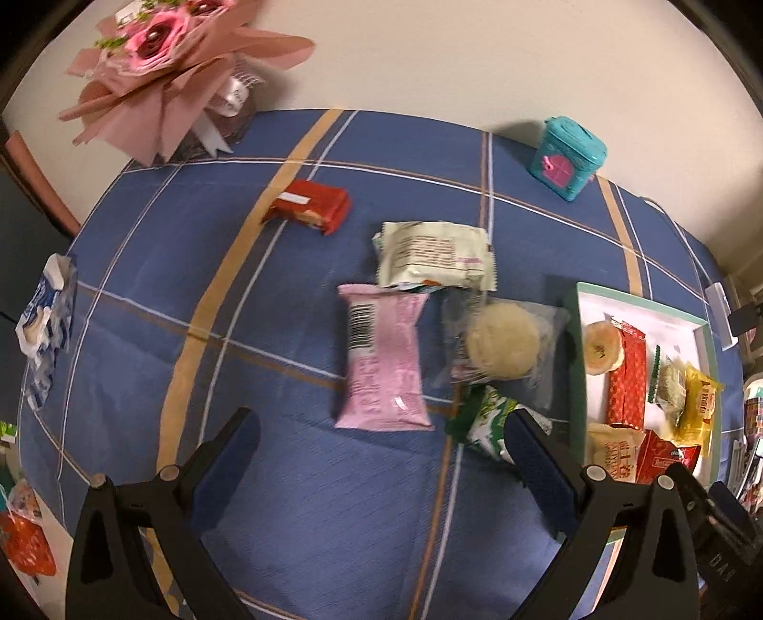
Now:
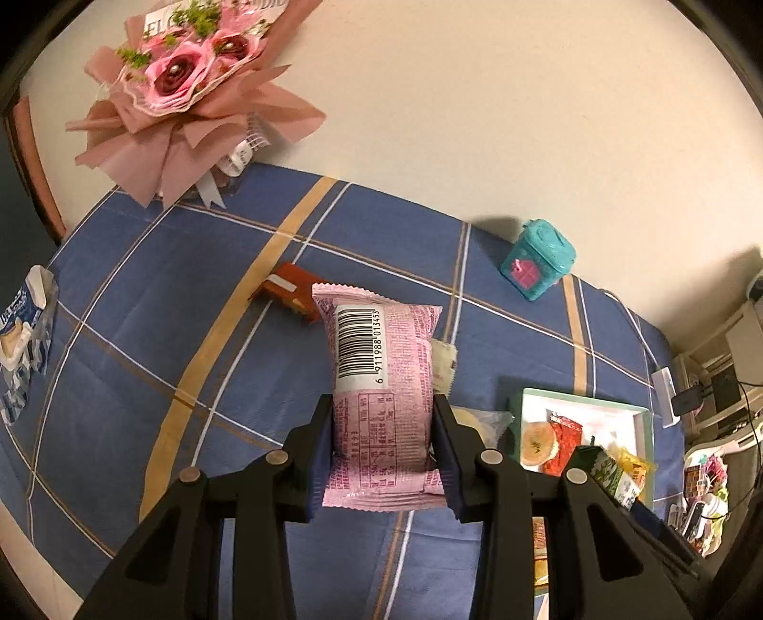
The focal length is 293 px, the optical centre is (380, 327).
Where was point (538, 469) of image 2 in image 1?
[604, 378]
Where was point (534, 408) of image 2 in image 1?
[591, 311]
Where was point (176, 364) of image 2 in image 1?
[188, 301]
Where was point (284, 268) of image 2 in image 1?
[295, 185]
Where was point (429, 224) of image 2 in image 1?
[446, 135]
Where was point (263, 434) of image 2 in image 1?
[281, 355]
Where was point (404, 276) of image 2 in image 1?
[426, 180]
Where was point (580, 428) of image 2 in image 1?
[643, 337]
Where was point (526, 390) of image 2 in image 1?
[579, 285]
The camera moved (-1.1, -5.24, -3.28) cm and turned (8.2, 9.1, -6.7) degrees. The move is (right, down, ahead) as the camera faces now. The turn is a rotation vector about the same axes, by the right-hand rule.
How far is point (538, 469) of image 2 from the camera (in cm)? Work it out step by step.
In image 1: (604, 378)
Lens distortion: too large to triangulate
Depth by eye ≈ 26.1 cm
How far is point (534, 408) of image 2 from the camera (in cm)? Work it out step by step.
In image 1: (591, 311)
Lens distortion: too large to triangulate
Depth by eye ≈ 29.5 cm
